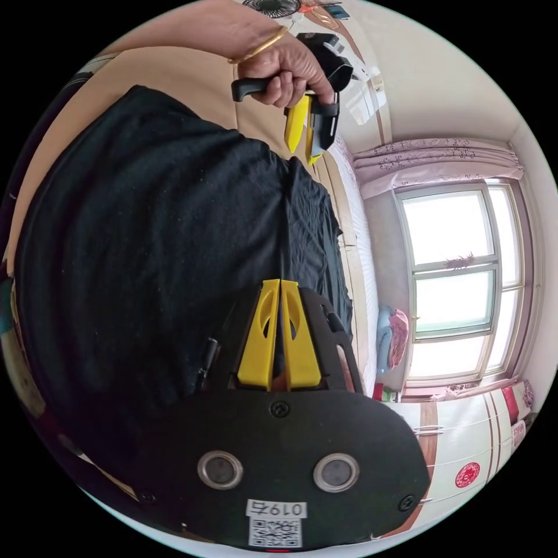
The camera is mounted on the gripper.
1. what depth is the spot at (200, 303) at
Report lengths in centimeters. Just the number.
14.1
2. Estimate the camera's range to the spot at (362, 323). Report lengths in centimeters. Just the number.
79.0
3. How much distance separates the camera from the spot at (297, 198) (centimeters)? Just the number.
30.4
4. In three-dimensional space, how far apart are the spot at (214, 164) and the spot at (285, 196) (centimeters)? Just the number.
14.7
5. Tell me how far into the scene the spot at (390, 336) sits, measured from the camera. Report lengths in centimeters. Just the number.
141.8
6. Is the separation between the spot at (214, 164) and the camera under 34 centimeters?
Yes.
